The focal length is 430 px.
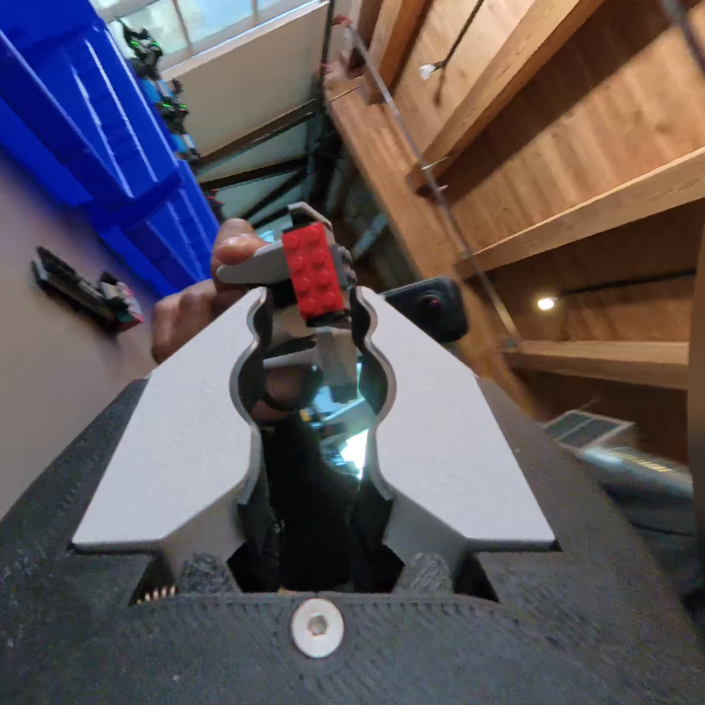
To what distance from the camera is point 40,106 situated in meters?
0.272

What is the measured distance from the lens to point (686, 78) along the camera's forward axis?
2443mm

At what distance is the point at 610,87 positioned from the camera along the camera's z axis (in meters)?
2.824

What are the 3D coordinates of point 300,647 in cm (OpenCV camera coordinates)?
(-0.7, 3.5, 5.2)

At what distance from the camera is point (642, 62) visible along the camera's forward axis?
2576mm

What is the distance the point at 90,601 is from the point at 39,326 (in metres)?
0.226

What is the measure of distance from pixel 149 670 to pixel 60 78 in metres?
0.583

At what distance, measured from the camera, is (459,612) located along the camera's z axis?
5.4 centimetres

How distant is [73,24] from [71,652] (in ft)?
2.133

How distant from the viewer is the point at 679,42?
2.373 meters

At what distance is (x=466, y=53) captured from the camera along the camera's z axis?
373.7cm

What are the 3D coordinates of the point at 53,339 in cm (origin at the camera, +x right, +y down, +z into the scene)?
(-17.1, -0.7, 23.1)

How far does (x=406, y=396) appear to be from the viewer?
9.1cm

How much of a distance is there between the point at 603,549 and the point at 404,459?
0.100 feet

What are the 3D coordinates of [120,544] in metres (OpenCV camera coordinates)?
(-0.034, 0.028, 0.061)

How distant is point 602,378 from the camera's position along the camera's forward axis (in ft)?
12.873
